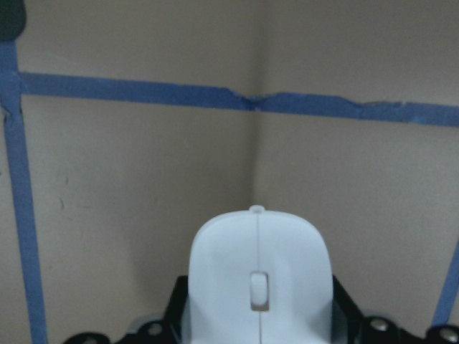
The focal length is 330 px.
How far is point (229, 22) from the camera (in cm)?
14.7
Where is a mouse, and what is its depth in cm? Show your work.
Pixel: (258, 280)
Endpoints: (188, 274), (331, 274)
Span in pixels = 331 - 188 = 143 px
True span ≈ 5.4 cm
Depth = focal length * true span / span in pixels = 330 * 5.4 / 143 = 12.5 cm
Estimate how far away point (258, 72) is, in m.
0.15
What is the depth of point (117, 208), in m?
0.17
